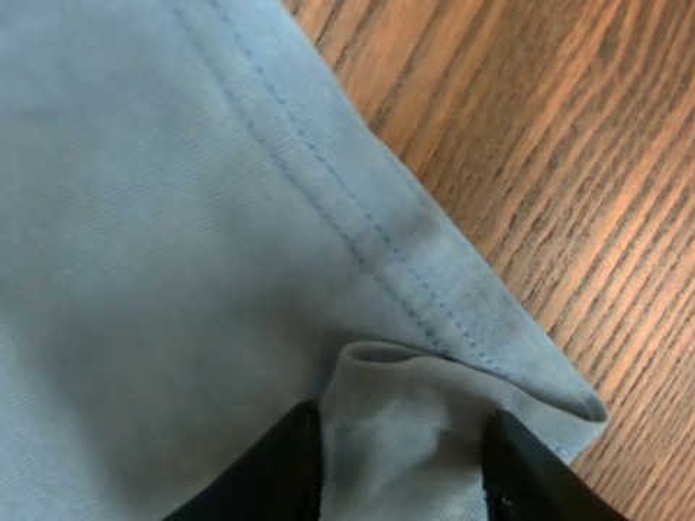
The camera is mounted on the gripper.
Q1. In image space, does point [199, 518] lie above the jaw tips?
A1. No.

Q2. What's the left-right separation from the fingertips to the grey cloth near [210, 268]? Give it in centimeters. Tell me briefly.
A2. Maybe 3.6 centimetres to the left.

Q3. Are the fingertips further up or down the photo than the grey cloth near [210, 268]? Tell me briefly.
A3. In the photo, the fingertips appear further down.

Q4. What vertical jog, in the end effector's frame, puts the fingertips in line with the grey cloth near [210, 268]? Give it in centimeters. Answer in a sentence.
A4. Move 3.3 centimetres up.

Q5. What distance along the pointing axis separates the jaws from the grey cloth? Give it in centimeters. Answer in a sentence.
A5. That'd be 0.7 centimetres.

